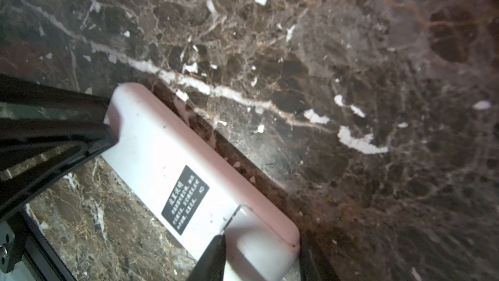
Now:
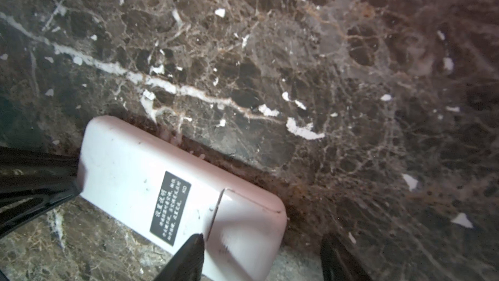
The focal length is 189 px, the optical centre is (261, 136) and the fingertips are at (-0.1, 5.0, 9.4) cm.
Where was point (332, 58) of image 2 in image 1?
[405, 52]
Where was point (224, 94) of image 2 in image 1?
[264, 96]
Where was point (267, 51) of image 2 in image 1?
[318, 45]
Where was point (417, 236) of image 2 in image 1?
out of view
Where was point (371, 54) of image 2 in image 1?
[464, 46]
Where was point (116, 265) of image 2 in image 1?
[152, 263]
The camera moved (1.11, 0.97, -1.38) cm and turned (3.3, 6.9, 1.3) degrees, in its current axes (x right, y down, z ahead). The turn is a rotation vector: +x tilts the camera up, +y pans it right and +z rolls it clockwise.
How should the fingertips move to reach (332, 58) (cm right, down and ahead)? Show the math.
Match in image 1: (405, 52)
Lens distortion: small
With the camera's turn undone = (405, 52) rotated by (-3.3, -6.9, -1.3) degrees = (368, 68)
Parallax in x = 368 - 332 = 36 px
Pixels from centre = 368 - 261 = 107 px
Depth = (focal length * move right - pixels from centre * move ahead) / parallax = (189 * 1.11 - 107 * (-1.38)) / 36 = (209.79 - (-147.66)) / 36 = 357.45 / 36 = 9.9 cm
Right of the camera ≈ 3.8 cm
Down from the camera ≈ -3.9 cm
Offset = (right, down, depth) - fingertips = (3.8, -3.9, 9.9) - (-0.1, 5.0, 9.4) = (3.9, -8.9, 0.5) cm
Would the fingertips close on that exact spot? no
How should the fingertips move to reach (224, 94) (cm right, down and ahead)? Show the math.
Match in image 1: (264, 96)
Lens distortion: small
With the camera's turn undone = (264, 96) rotated by (-3.3, -6.9, -1.3) degrees = (240, 107)
Parallax in x = 240 - 224 = 16 px
Pixels from centre = 240 - 261 = -21 px
Depth = (focal length * move right - pixels from centre * move ahead) / parallax = (189 * 1.11 - (-21) * (-1.38)) / 16 = (209.79 - 28.98) / 16 = 180.81 / 16 = 11.3 cm
Right of the camera = (x - centre x) * depth / focal length = (224 - 261) * 11.3 / 189 = -2.2 cm
Down from the camera = (y - centre y) * depth / focal length = (94 - 136) * 11.3 / 189 = -2.5 cm
Offset = (right, down, depth) - fingertips = (-2.2, -2.5, 11.3) - (-0.1, 5.0, 9.4) = (-2.1, -7.5, 1.9) cm
Would the fingertips close on that exact spot? no
